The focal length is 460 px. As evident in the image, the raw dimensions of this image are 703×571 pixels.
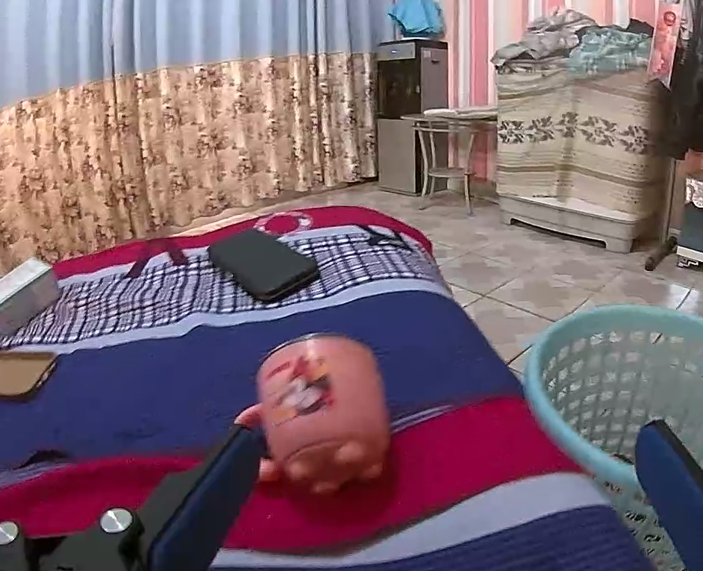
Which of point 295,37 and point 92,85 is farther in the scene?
point 295,37

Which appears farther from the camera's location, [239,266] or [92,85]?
[92,85]

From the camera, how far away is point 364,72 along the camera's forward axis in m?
2.94

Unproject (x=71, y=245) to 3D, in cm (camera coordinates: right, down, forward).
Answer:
(-156.8, -21.3, 219.3)

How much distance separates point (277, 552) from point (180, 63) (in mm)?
2654

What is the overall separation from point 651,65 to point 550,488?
1.84 m

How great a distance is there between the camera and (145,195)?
2.41 meters

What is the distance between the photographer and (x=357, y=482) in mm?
256

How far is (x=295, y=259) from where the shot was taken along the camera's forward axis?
1.745ft

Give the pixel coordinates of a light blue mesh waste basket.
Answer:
[663, 389]

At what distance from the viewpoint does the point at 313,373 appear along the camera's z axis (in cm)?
24.9

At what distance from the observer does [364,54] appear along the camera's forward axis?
9.503ft

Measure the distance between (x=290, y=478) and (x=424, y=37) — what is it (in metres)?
3.00

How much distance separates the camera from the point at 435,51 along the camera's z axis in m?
2.65

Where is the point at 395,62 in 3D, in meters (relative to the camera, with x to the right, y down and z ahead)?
(0.232, -1.454, 2.750)

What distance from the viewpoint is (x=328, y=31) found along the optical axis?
2691 mm

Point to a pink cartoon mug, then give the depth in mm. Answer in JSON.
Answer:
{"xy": [320, 408], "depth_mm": 236}

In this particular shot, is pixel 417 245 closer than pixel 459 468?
No

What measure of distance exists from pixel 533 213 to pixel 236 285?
1.89 metres
